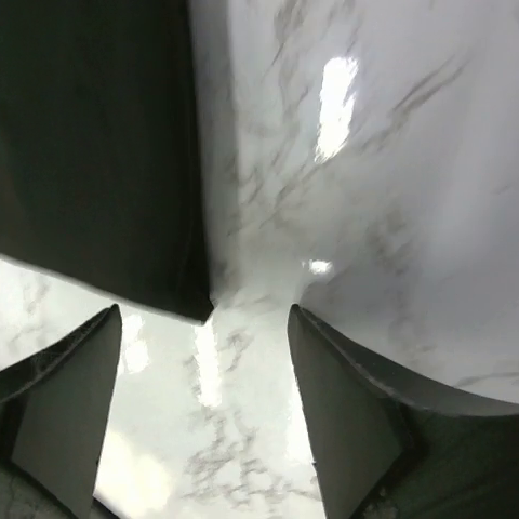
Query: Does the black cloth located at (53, 107) sit on the left-hand side of the gripper in this picture? True or false?
Result: True
